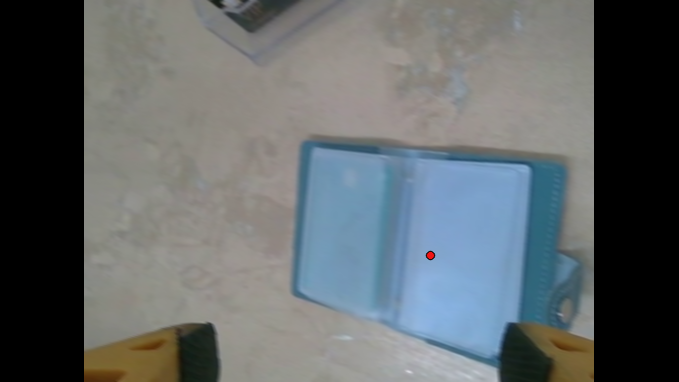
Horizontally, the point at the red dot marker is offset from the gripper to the right.
